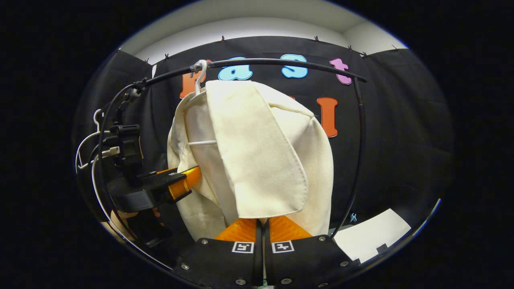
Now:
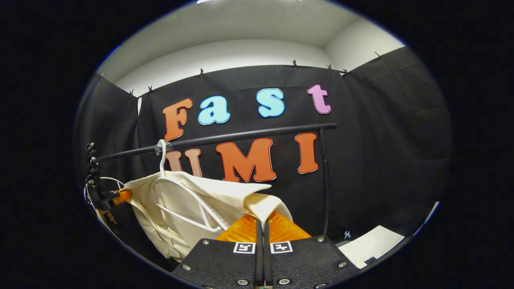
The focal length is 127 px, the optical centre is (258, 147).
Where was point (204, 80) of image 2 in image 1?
[225, 45]
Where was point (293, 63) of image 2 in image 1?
[315, 38]
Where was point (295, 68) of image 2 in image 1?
[317, 43]
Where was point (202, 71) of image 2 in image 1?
[223, 38]
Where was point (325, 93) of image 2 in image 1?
[346, 67]
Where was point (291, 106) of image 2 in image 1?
[314, 71]
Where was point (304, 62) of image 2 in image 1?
[325, 39]
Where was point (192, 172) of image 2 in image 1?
hidden
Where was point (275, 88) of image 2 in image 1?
[298, 54]
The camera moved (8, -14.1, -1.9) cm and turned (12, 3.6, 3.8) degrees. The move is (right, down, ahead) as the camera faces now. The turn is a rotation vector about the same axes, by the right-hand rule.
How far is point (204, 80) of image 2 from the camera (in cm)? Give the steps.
In image 1: (225, 45)
Lens distortion: too large to triangulate
Depth by eye ~ 86.2 cm
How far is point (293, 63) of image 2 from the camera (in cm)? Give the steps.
In image 1: (315, 38)
Lens distortion: too large to triangulate
Depth by eye ~ 93.2 cm
